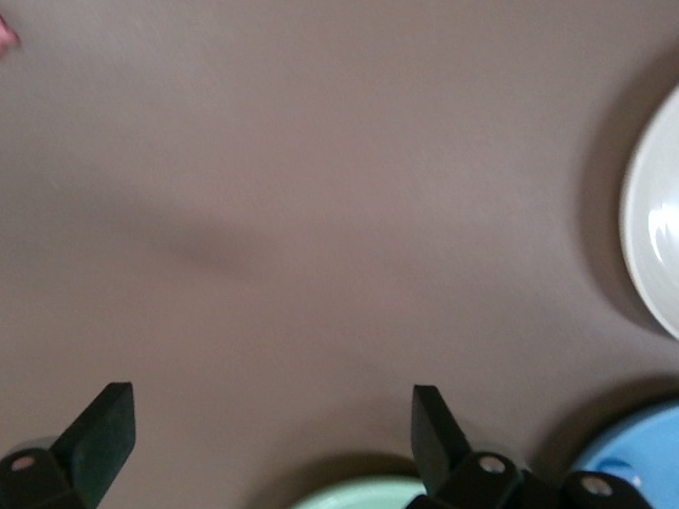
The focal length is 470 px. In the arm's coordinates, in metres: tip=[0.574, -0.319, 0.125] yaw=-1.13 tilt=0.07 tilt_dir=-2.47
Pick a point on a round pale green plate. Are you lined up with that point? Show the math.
Round pale green plate: at (367, 498)
Spot straight below the gripper: (282, 300)
Offset right in the picture ≈ 0.054 m
Offset up in the picture ≈ -0.137 m
Picture right, in the arm's axes = (cos(yaw), sin(yaw)) = (cos(-1.13), sin(-1.13)) = (0.427, -0.904)
Picture up, in the arm's axes = (-sin(yaw), cos(yaw)) = (0.904, 0.427)
Move = offset right × picture right + offset up × picture up = 0.054 × (0.427, -0.904) + (-0.137) × (0.904, 0.427) = (-0.101, -0.107) m
Goal = tip + move = (0.574, -0.319) + (-0.101, -0.107) = (0.473, -0.426) m
Length of the move = √((-0.101)² + (-0.107)²) = 0.147 m
Lined up (within 0.02 m)? 0.147 ≥ 0.02, so no
